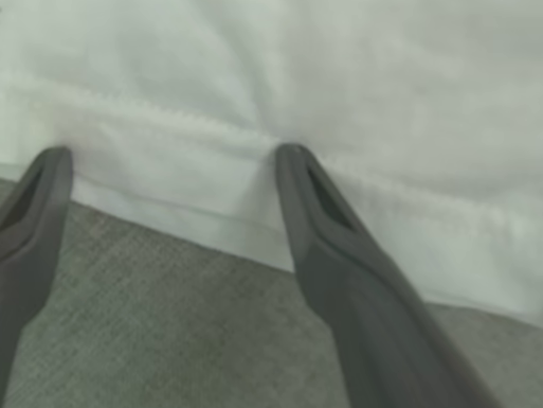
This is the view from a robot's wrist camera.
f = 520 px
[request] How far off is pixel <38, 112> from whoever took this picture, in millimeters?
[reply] approx. 88 millimeters
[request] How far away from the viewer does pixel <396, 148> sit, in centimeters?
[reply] approx. 9.9 centimeters
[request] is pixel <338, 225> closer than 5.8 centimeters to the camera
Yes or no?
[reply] no
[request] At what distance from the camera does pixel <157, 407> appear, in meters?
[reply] approx. 0.106 meters
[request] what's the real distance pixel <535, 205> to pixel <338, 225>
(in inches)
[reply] approx. 1.6 inches
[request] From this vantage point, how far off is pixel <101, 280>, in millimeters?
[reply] approx. 96 millimeters
